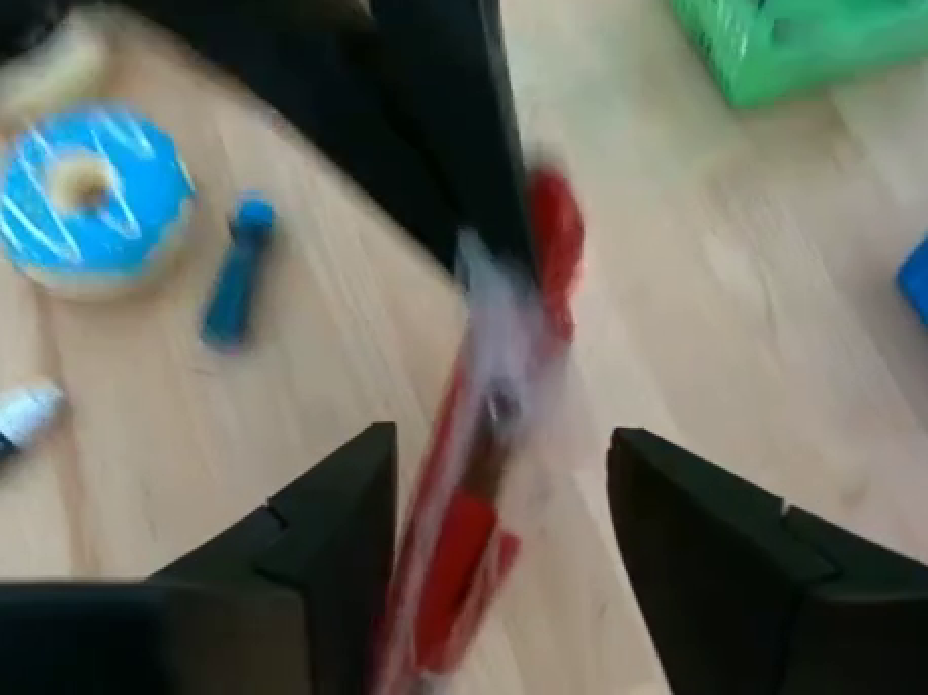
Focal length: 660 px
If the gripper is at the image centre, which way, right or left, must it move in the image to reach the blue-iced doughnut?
left
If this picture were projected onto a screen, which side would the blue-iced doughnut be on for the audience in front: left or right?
left
